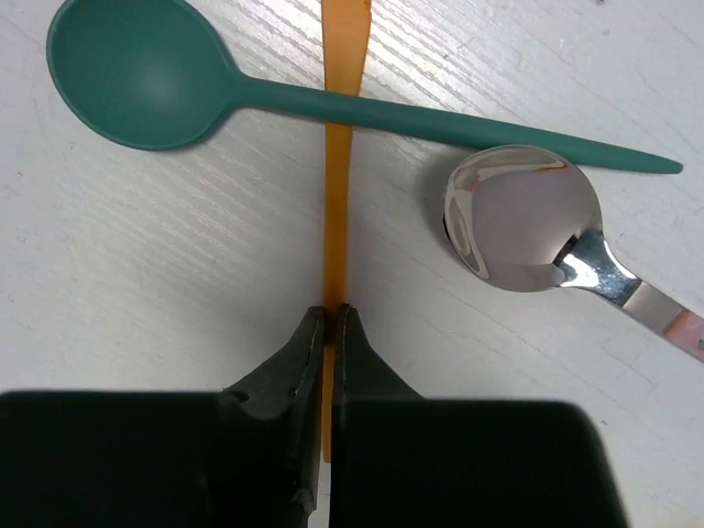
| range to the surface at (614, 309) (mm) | 149 |
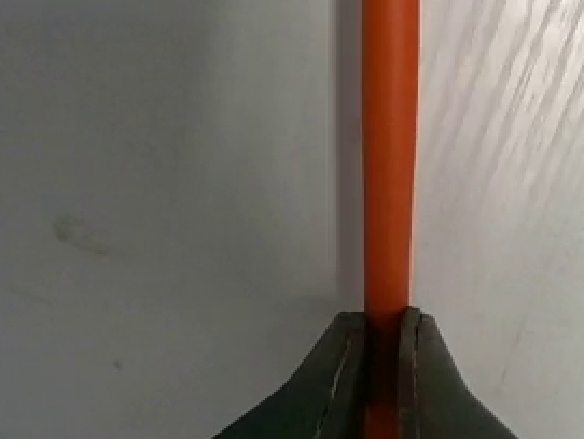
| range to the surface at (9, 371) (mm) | 166 |
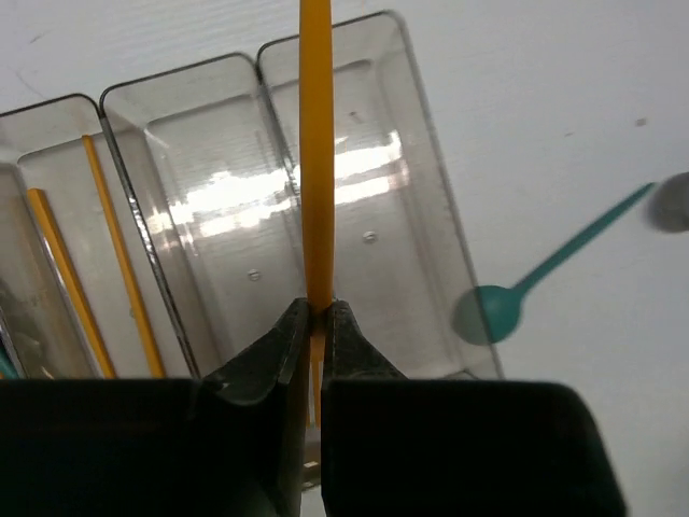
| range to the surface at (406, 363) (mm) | 293 |
